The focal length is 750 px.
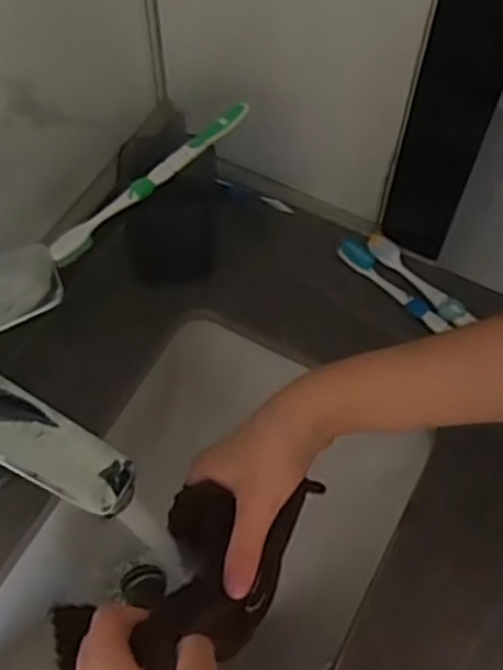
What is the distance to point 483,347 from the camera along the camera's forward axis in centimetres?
38.5

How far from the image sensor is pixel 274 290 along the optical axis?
567 millimetres

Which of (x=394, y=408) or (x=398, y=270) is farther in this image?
(x=398, y=270)

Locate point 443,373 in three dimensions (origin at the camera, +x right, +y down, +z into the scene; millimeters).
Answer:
(99, 20, 393)

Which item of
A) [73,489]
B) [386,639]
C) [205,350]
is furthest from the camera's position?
[205,350]

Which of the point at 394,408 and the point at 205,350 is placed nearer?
the point at 394,408

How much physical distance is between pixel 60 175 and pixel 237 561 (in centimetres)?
28.1

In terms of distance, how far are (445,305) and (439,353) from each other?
0.171 metres

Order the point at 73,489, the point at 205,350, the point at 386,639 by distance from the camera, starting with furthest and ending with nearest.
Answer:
1. the point at 205,350
2. the point at 386,639
3. the point at 73,489

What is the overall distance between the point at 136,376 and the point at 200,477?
15.6 centimetres

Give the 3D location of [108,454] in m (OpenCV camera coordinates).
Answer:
(-0.075, 0.062, 0.391)

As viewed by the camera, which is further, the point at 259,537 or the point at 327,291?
the point at 327,291

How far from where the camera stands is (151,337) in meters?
0.560

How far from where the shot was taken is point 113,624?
35.6 cm

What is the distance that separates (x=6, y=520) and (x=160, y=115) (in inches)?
13.07

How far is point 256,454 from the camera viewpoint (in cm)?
41.6

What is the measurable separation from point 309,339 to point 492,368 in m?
0.194

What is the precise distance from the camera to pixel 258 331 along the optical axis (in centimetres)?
56.2

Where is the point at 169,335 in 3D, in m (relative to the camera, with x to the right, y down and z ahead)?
(-0.061, 0.000, 0.562)

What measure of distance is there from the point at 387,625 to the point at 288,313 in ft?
0.744

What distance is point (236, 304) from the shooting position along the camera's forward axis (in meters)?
0.565

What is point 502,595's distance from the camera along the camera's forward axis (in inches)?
18.13

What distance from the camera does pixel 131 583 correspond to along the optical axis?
58.1 cm
